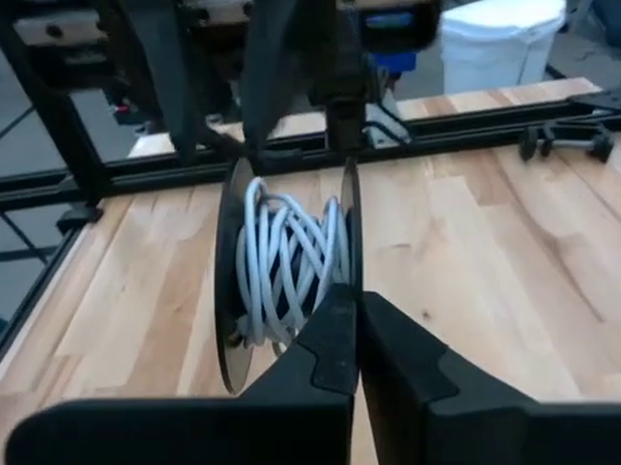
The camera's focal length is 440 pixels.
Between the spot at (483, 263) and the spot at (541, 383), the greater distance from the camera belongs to the spot at (483, 263).
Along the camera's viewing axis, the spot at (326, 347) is 73 mm out.
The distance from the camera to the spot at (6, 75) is 3833 mm.
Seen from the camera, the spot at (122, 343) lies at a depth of 408 mm.
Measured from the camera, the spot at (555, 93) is 659 mm away.
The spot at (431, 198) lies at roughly 510 mm from the camera.
